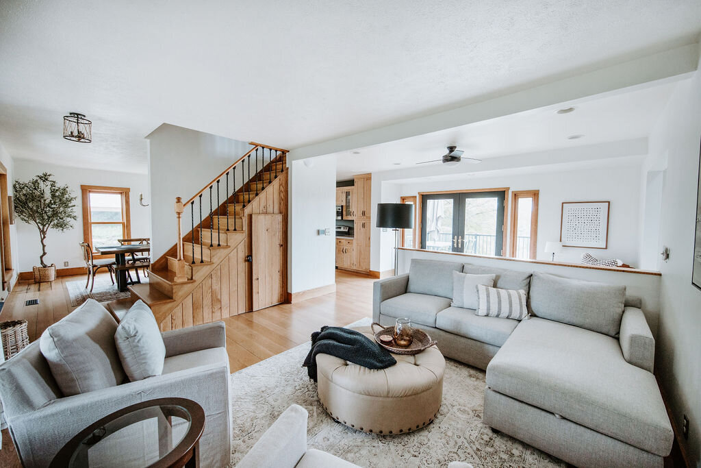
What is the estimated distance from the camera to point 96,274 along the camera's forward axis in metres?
6.91

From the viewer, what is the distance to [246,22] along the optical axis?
1584 millimetres

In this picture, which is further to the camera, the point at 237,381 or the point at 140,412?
the point at 237,381

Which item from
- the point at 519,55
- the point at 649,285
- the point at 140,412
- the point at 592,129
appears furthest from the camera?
the point at 592,129

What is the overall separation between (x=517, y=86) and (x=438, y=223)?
474 cm

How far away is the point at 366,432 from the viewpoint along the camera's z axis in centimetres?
183

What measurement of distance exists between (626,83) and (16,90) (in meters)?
4.86

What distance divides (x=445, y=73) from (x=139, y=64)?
2.22m

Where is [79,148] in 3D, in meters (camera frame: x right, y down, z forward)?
(-4.61, -1.45, 4.80)

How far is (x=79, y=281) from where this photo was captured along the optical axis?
238 inches

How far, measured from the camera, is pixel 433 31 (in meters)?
1.63

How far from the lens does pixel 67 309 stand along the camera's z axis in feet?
14.1

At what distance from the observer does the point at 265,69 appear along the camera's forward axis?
2.09 metres

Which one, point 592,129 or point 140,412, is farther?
point 592,129

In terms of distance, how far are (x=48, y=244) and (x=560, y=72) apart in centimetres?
952

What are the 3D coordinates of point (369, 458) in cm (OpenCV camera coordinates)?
(11, 132, 166)

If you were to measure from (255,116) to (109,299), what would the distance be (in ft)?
14.0

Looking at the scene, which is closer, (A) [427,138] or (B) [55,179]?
(A) [427,138]

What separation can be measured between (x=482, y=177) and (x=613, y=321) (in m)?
4.12

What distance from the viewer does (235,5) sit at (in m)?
1.45

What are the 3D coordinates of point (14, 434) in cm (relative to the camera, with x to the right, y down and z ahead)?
(-131, 78, 111)

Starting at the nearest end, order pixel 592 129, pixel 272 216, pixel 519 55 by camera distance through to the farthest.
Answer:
pixel 519 55 → pixel 592 129 → pixel 272 216

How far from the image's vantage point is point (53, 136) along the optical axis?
4031 millimetres
